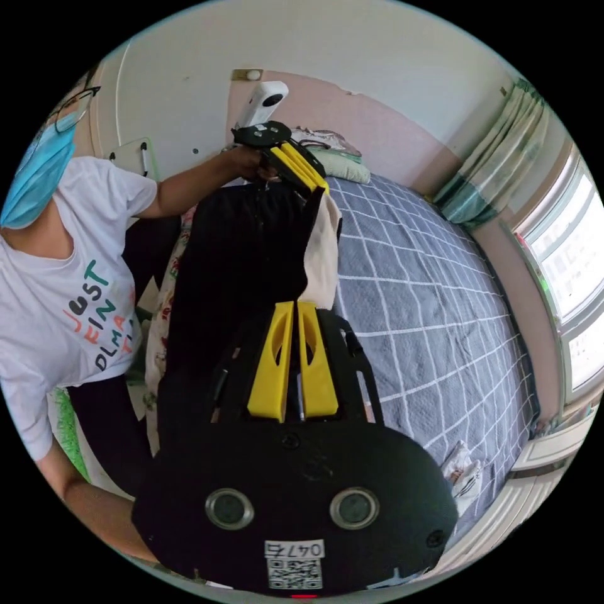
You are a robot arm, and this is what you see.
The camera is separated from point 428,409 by 35.8 cm.
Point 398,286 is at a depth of 51.7 cm.
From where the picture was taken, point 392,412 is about 34.4 cm away.
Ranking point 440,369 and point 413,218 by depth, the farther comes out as point 413,218.
